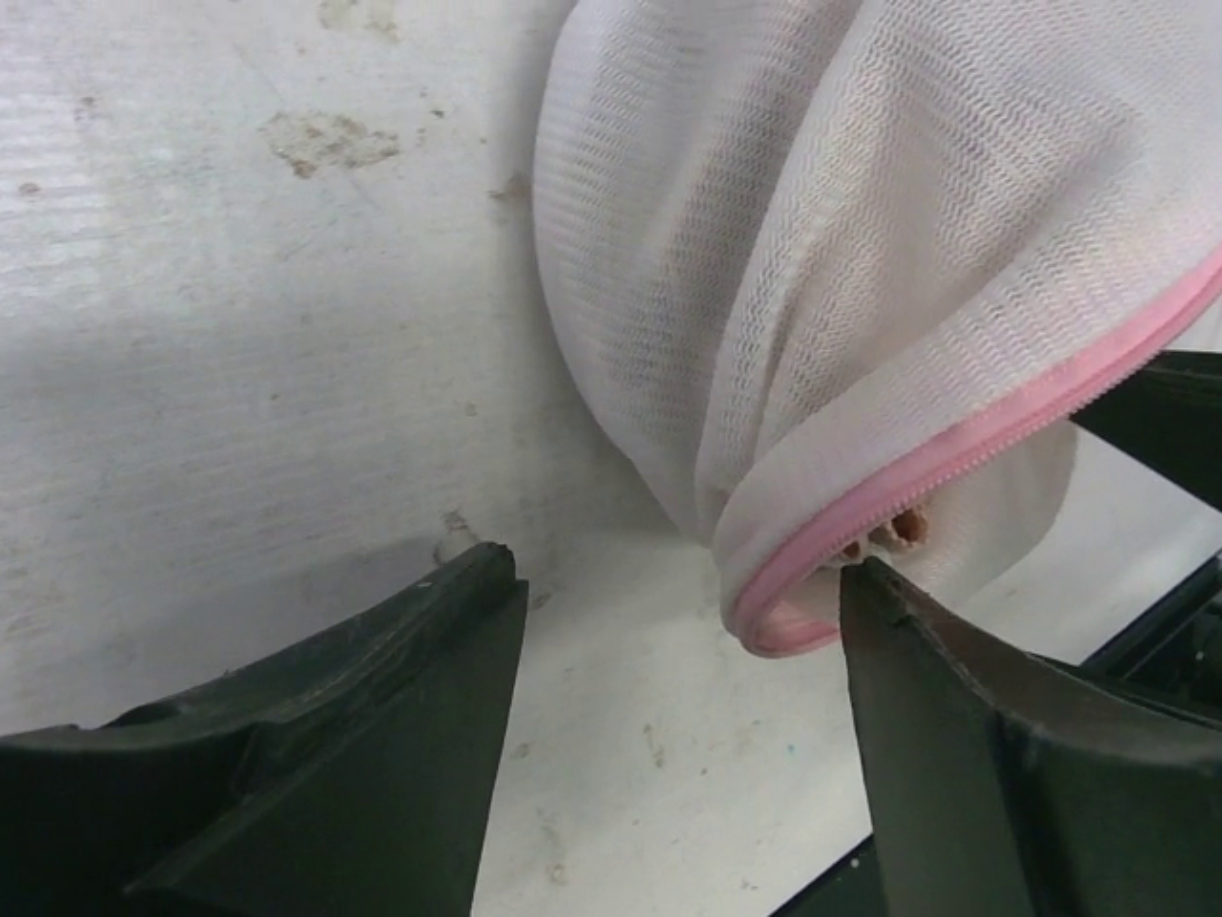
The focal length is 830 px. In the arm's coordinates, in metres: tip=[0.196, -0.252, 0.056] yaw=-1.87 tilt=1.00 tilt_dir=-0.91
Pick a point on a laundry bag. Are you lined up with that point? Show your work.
Laundry bag: pixel (896, 205)
Going straight down, the gripper lands at: (545, 524)
Offset right in the picture ≈ 0.000 m
Offset up in the picture ≈ 0.057 m
Picture right, in the arm's axes = (cos(yaw), sin(yaw)) = (cos(-1.87), sin(-1.87)) = (-0.295, -0.956)
Picture up, in the arm's axes = (-sin(yaw), cos(yaw)) = (0.956, -0.295)
Move = offset right · picture right + offset up · picture up = 0.000 · (-0.295, -0.956) + 0.057 · (0.956, -0.295) = (0.054, -0.017) m
Target = tip + move = (0.196, -0.252) + (0.054, -0.017) = (0.250, -0.269) m
Length of the move = √(0.054² + (-0.017)²) = 0.057 m
Lined up (within 0.02 m)? 0.057 ≥ 0.02, so no
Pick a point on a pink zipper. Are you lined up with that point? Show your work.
Pink zipper: pixel (1150, 333)
Going straight down, the gripper lands at: (545, 524)
Offset right in the picture ≈ 0.008 m
Offset up in the picture ≈ 0.040 m
Picture right, in the arm's axes = (cos(yaw), sin(yaw)) = (cos(-1.87), sin(-1.87)) = (-0.295, -0.956)
Picture up, in the arm's axes = (-sin(yaw), cos(yaw)) = (0.956, -0.295)
Move = offset right · picture right + offset up · picture up = 0.008 · (-0.295, -0.956) + 0.040 · (0.956, -0.295) = (0.036, -0.019) m
Target = tip + move = (0.196, -0.252) + (0.036, -0.019) = (0.232, -0.271) m
Length of the move = √(0.036² + (-0.019)²) = 0.041 m
Lined up (within 0.02 m)? 0.041 ≥ 0.02, so no
